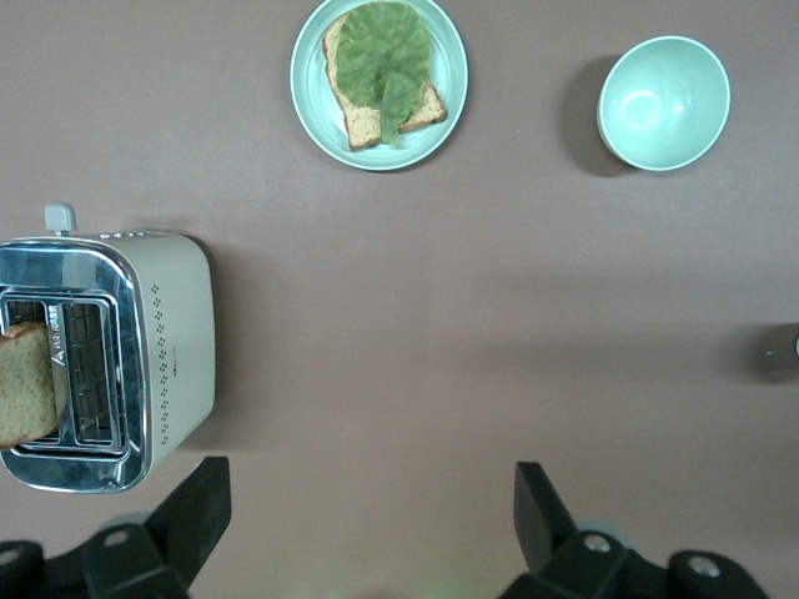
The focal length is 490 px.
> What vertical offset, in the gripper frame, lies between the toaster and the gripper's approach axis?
Up: 1.7 inches.
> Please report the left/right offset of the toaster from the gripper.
Left: 9.6 inches.
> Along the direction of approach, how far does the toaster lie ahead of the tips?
Approximately 10.8 inches.
